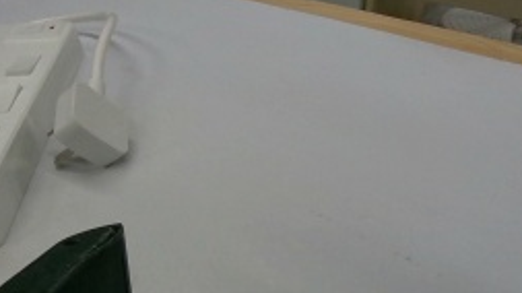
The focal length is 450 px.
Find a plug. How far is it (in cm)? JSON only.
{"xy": [91, 131], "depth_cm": 22.4}
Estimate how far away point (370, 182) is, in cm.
23.6
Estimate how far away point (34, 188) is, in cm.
23.0
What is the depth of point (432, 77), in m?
0.32
